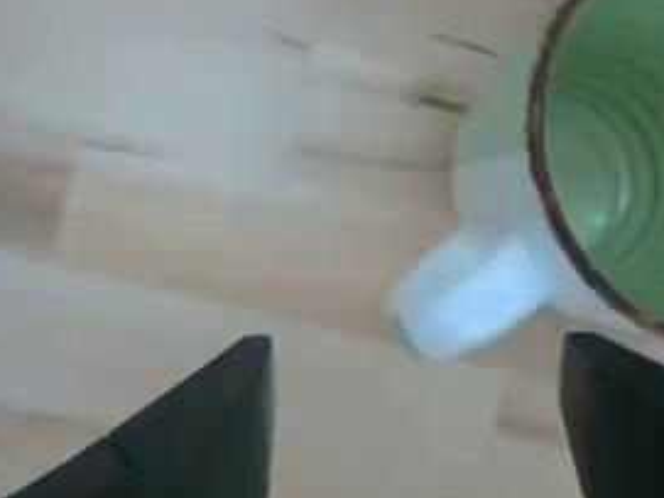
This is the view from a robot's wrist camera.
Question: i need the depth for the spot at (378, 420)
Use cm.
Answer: 25.5

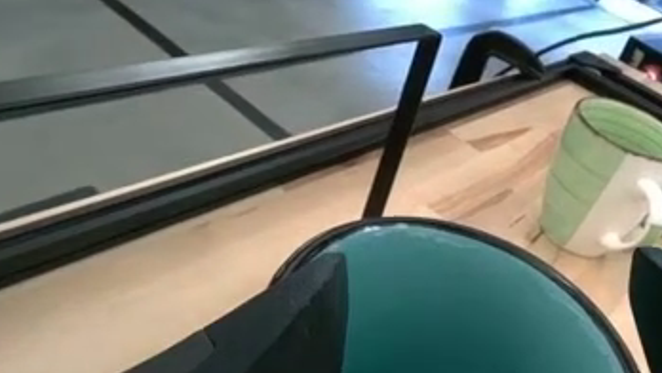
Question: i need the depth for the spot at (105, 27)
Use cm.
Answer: 242.9

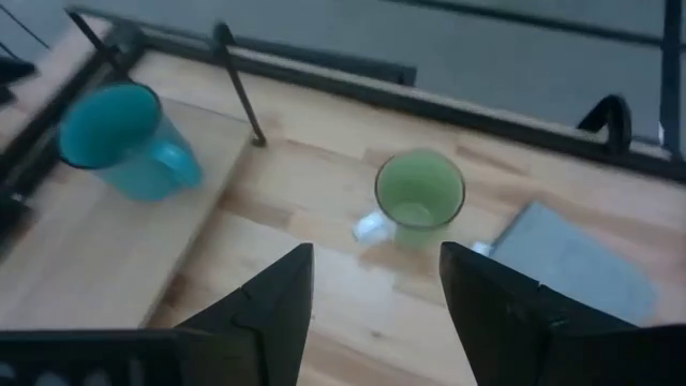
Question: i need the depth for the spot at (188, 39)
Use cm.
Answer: 59.8

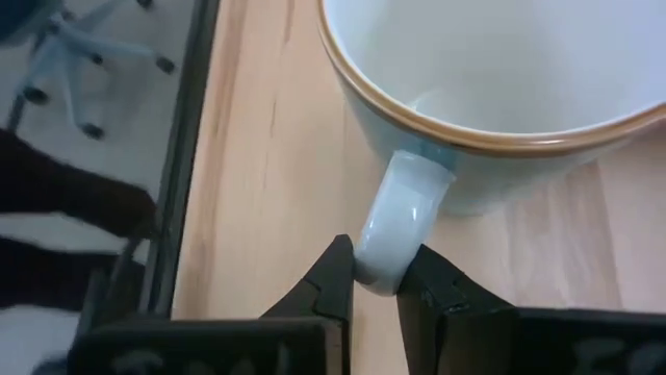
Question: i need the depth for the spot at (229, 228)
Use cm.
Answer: 19.7

